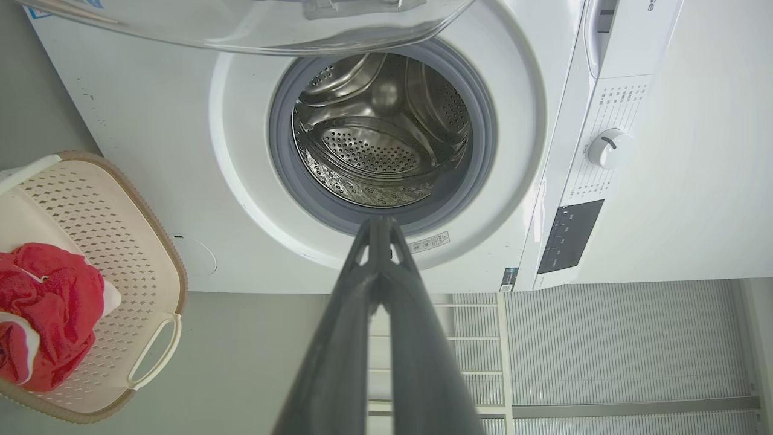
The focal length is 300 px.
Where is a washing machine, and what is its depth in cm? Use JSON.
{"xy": [291, 118], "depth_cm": 45.3}
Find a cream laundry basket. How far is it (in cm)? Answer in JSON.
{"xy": [73, 207], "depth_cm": 40.4}
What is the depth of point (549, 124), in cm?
40.8
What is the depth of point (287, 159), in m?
0.475
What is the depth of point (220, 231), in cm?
54.3
